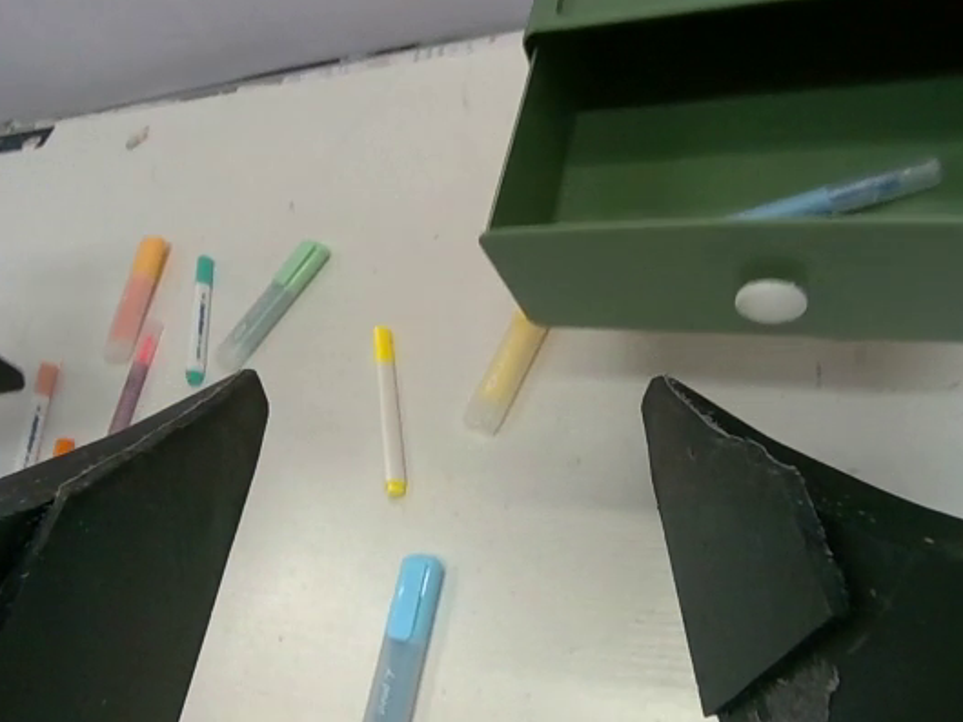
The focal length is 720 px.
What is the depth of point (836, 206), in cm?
26.3
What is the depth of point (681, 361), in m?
0.422
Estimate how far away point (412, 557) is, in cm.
39.7
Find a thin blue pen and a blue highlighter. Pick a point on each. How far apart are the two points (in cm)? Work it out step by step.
Thin blue pen: pixel (847, 193), depth ≈ 26.2 cm
Blue highlighter: pixel (401, 628), depth ≈ 37.4 cm
Gap across the image ≈ 27.6 cm
Depth gap = 37.4 - 26.2 = 11.2 cm
Distance = sqrt(gap across the image^2 + depth gap^2) = sqrt(27.6^2 + 11.2^2) = 29.8 cm
